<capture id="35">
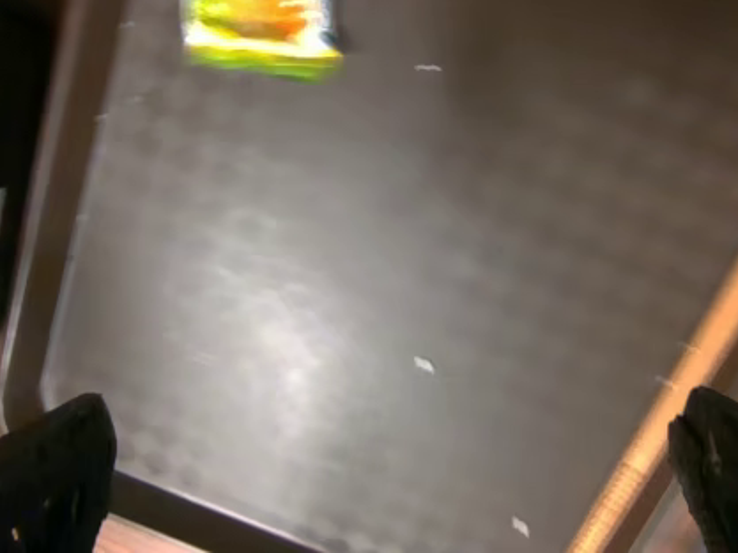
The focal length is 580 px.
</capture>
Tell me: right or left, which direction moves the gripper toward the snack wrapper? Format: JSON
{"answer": "left"}
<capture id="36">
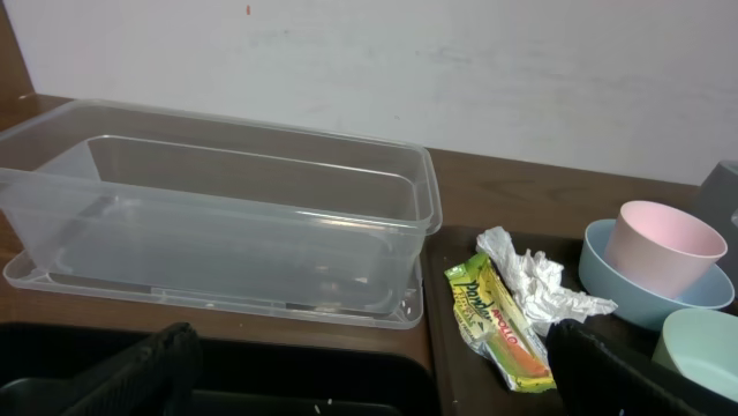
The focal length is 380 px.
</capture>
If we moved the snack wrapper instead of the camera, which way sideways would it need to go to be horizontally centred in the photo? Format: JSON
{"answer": "left"}
